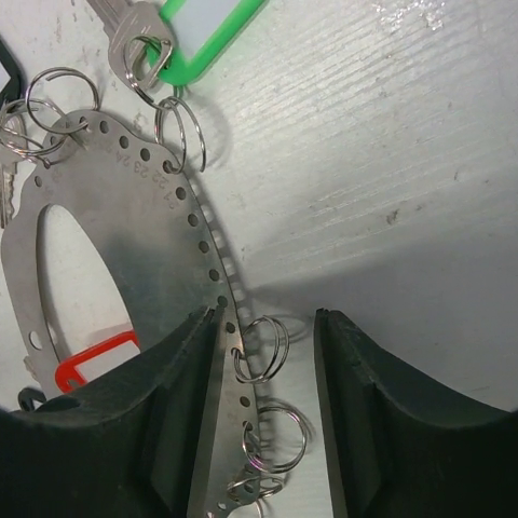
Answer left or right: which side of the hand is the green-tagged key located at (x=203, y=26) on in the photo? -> Left
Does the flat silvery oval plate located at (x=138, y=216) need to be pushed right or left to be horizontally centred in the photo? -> Right
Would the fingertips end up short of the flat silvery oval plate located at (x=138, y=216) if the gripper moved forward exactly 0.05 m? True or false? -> False
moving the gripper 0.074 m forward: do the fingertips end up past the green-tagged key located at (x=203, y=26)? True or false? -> True
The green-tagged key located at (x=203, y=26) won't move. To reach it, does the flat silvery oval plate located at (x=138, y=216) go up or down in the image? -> Up
